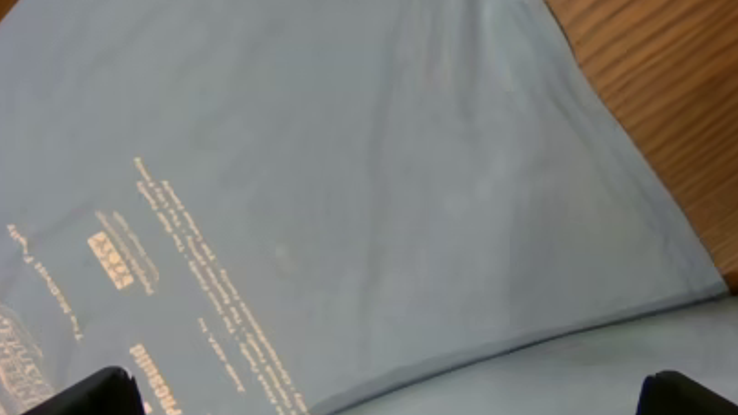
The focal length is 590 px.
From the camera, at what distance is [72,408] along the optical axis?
0.078 m

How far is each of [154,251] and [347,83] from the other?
17.6 centimetres

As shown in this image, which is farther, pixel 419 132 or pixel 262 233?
pixel 262 233

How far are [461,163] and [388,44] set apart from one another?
0.243 feet

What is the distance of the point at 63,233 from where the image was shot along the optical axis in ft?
1.370

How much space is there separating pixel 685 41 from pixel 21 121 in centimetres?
41.2

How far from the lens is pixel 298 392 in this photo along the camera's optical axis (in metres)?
0.377

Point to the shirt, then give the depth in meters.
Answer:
(320,170), 0.340 meters

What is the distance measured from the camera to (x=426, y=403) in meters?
0.345

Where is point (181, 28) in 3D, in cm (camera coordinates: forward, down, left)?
(35.2, -10.7, 11.1)

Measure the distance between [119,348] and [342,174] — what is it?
21.5 cm

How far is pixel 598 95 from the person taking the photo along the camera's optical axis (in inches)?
11.08

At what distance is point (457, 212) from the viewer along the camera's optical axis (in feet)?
1.042

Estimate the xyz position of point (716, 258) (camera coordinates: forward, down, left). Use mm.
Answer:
(279, 25, -168)

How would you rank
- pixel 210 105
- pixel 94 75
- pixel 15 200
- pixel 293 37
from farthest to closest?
1. pixel 15 200
2. pixel 94 75
3. pixel 210 105
4. pixel 293 37

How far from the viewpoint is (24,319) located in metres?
0.448

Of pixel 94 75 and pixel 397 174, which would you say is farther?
pixel 94 75

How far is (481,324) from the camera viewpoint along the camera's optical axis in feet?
1.071
